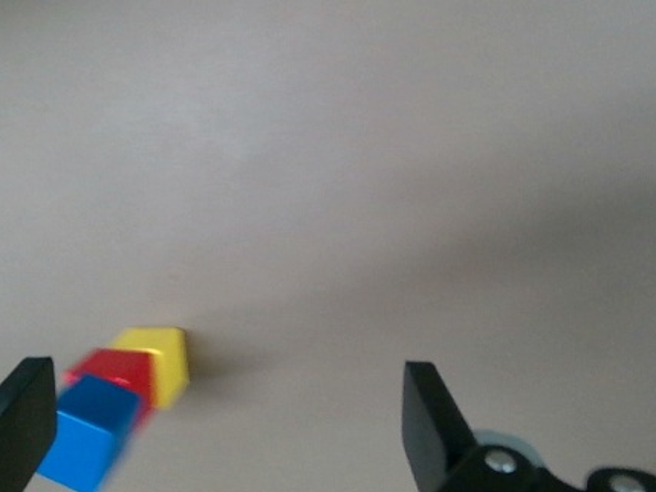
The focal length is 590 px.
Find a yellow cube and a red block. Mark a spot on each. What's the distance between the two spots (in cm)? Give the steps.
Yellow cube: at (159, 341), depth ≈ 48.3 cm
Red block: at (126, 369), depth ≈ 42.4 cm
Gap in the image plane ≈ 1.3 cm
Depth gap = 48.3 − 42.4 = 5.9 cm
Total distance = √(gap in the image plane² + depth gap²) = √(1.3² + 5.9²) = 6.0 cm
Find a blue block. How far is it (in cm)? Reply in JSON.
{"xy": [95, 410], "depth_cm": 37.5}
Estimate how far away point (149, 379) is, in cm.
43.7
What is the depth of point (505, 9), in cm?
43.6
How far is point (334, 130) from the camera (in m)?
0.469
